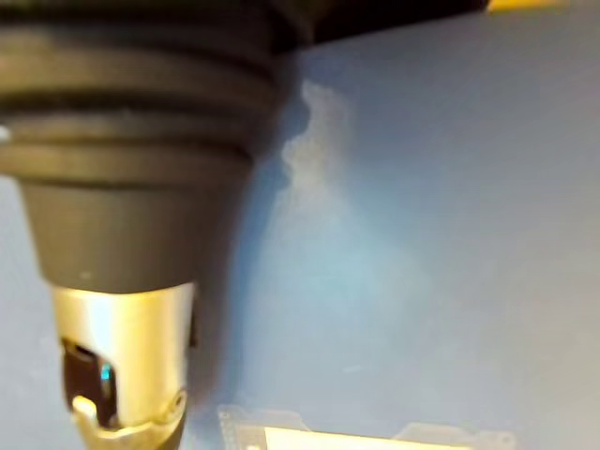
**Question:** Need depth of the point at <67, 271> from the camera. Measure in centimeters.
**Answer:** Approximately 7.4 centimeters.

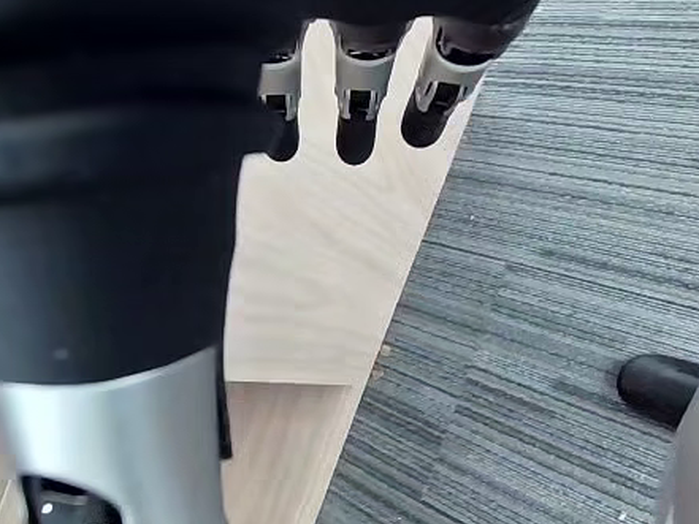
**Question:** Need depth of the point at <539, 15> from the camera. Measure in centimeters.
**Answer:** Approximately 70.1 centimeters.

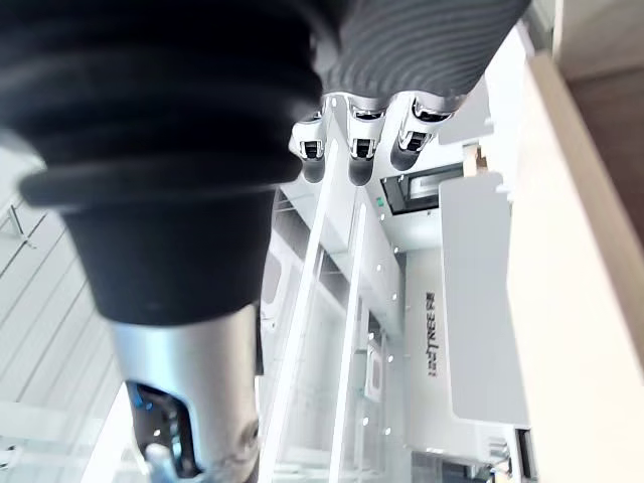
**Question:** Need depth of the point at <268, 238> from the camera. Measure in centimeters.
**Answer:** Approximately 6.8 centimeters.

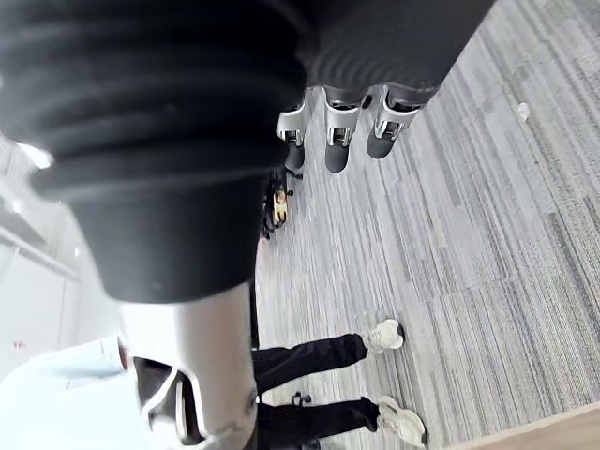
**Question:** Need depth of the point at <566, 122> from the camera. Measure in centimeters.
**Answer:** Approximately 62.7 centimeters.

